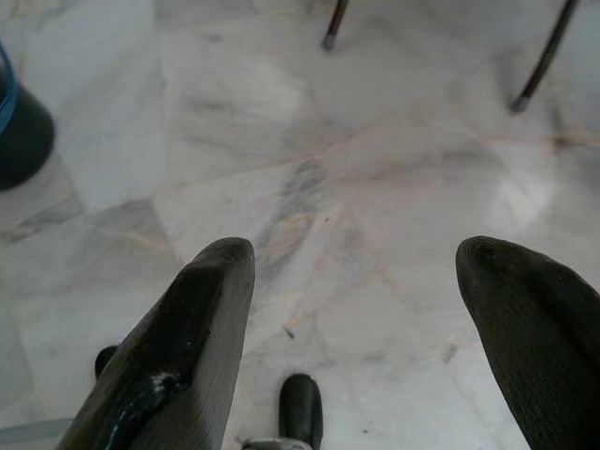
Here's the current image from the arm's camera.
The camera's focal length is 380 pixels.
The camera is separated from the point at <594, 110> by 83.1 cm.
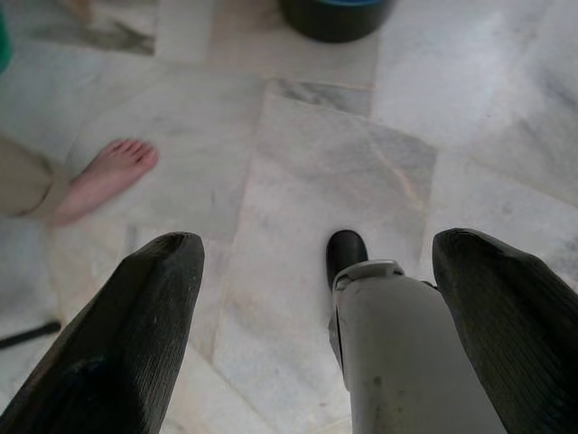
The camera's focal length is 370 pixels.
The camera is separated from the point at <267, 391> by 63.4 cm.
